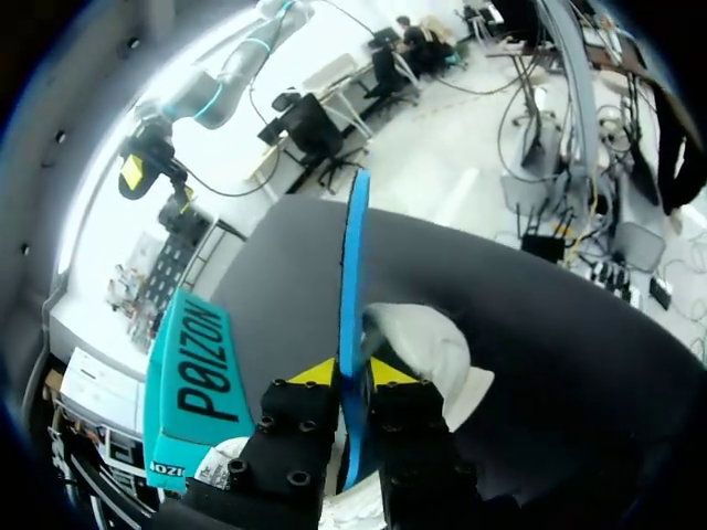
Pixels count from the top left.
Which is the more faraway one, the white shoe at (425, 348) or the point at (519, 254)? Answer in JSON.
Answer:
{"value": "point at (519, 254)"}
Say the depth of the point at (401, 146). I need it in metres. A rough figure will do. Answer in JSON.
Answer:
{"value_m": 2.00}
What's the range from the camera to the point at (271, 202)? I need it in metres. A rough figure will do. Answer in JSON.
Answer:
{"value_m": 2.83}
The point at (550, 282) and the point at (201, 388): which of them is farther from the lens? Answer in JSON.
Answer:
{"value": "point at (201, 388)"}
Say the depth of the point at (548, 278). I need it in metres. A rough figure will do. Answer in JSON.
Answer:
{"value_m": 0.16}
